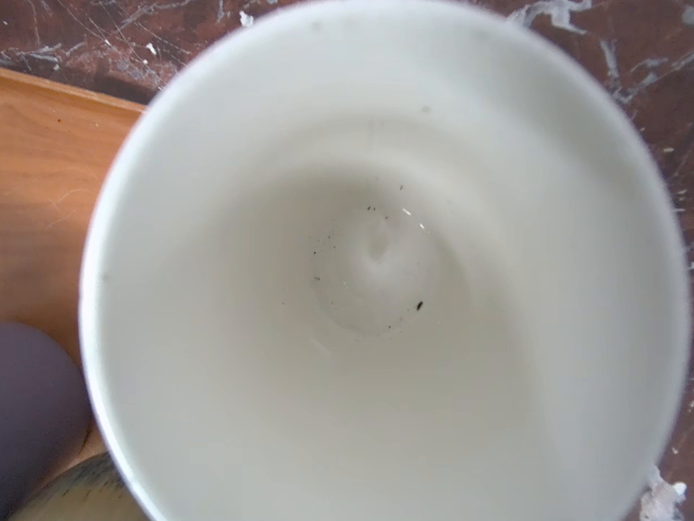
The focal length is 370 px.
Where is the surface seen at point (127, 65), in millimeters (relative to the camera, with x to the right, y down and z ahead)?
(-95, -78, 158)

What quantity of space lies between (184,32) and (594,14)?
0.16 metres

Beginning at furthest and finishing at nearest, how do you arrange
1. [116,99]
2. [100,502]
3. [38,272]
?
[38,272] → [116,99] → [100,502]

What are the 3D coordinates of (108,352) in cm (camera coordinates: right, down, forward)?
(-3.5, 1.3, 5.3)

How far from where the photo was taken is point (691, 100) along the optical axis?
0.15 m

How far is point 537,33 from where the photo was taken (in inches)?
5.82

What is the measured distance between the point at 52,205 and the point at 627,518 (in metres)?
0.28

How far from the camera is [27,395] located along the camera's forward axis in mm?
138

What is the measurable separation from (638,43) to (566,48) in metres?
0.03

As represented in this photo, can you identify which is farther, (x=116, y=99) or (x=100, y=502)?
(x=116, y=99)

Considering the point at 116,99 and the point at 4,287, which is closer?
the point at 116,99

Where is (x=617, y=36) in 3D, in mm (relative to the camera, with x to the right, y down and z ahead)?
(102, -79, 146)

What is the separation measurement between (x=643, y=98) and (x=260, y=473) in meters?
0.18

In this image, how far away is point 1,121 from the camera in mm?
160

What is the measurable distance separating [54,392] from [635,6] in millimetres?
270

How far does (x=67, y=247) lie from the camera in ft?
0.54

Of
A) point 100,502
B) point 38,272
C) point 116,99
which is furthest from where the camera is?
point 38,272

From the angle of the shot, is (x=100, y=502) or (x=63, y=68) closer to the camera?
(x=100, y=502)

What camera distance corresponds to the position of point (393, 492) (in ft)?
0.23

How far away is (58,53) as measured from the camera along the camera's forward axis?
159mm

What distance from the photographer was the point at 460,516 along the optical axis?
0.206ft

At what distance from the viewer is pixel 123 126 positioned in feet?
0.51

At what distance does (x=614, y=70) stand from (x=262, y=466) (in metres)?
0.18
